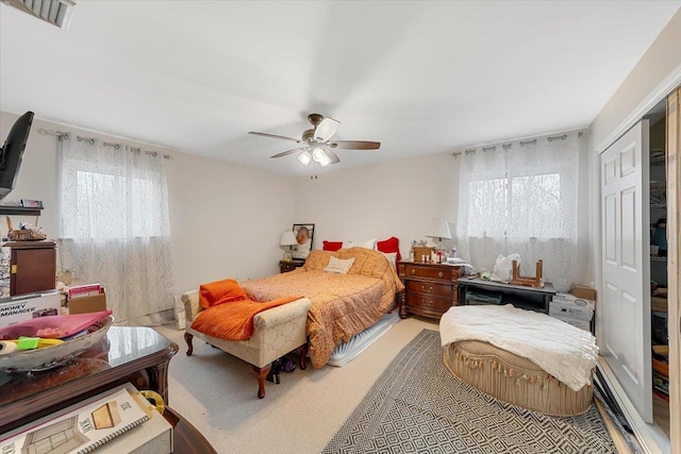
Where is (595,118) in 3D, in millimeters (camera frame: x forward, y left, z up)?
(2672, -2604, 1109)

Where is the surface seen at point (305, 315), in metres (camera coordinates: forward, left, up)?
(2.38, 0.32, -0.81)

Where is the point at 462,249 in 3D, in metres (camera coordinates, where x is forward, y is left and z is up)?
(3.66, -1.71, -0.31)

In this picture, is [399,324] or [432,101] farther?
[399,324]

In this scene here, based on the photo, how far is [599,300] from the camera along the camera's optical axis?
256 cm

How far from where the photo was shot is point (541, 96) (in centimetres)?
222

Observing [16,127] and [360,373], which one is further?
[360,373]

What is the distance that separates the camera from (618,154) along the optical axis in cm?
211

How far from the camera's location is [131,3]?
1.34 m

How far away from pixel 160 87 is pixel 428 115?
93.5 inches

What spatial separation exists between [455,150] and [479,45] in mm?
2232

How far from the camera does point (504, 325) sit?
2.27 metres

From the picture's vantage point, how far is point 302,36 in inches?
61.3

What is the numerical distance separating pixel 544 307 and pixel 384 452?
2340 millimetres

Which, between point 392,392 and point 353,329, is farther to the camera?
point 353,329

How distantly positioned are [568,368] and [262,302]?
258 cm

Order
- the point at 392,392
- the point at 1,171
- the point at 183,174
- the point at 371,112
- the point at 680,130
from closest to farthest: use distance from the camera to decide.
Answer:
the point at 1,171 → the point at 680,130 → the point at 392,392 → the point at 371,112 → the point at 183,174

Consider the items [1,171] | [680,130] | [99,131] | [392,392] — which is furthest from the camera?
[99,131]

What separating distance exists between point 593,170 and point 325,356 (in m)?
3.30

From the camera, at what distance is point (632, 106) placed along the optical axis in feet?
6.04

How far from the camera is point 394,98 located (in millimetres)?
2258

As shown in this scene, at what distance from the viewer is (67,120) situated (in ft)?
8.95

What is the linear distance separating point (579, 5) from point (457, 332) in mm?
2234
